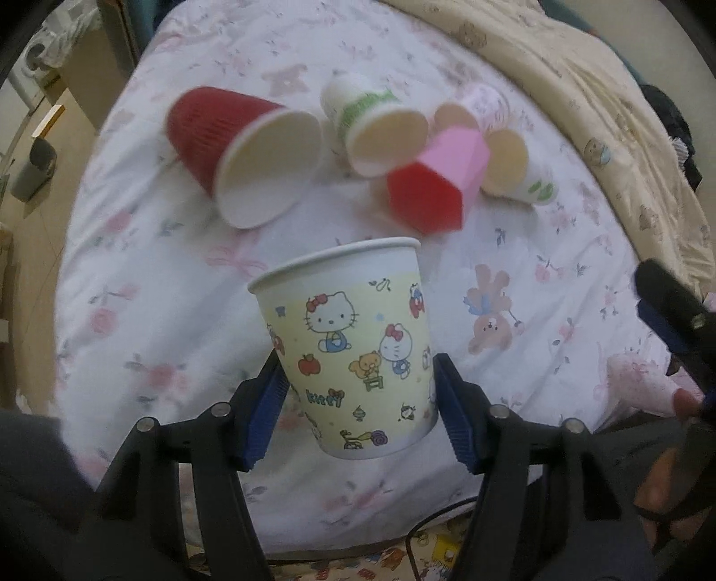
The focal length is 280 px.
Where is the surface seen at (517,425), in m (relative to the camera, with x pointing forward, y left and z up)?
(0.066, -0.047, -0.042)

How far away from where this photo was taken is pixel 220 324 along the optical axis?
0.166 metres

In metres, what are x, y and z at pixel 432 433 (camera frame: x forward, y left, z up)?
(0.172, -0.052, -0.105)

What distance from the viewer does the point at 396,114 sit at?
164 millimetres

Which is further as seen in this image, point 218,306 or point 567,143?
point 567,143

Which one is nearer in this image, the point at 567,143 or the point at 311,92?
the point at 311,92

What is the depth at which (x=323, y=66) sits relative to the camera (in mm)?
248

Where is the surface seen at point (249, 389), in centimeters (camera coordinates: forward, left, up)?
(8.6, 3.9, -3.6)

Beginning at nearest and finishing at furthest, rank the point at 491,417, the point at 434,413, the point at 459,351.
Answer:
the point at 491,417
the point at 434,413
the point at 459,351

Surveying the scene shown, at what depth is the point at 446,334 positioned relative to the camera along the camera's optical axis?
0.659ft

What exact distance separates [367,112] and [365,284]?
145mm

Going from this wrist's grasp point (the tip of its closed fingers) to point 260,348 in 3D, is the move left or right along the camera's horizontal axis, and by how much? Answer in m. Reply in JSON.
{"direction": "left", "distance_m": 0.064}

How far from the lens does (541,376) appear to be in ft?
0.651

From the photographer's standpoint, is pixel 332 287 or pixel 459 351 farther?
pixel 459 351

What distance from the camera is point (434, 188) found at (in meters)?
0.177

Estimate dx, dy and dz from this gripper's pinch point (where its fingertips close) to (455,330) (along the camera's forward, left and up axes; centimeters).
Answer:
(7.2, -7.5, 0.1)

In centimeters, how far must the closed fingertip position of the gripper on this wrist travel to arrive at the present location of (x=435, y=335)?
9.0

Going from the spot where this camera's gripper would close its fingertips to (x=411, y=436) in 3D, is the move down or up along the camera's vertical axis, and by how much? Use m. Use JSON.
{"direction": "down", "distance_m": 0.020}

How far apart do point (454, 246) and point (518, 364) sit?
11.7cm

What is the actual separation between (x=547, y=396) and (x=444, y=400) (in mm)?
184

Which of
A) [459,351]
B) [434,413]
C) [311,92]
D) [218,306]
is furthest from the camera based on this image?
[311,92]

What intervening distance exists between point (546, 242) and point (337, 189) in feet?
0.752

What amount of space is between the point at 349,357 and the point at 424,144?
18.8cm

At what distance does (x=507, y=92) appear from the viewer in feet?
0.979

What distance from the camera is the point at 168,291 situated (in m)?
0.157

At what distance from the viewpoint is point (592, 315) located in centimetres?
23.3

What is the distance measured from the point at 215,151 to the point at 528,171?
239 millimetres
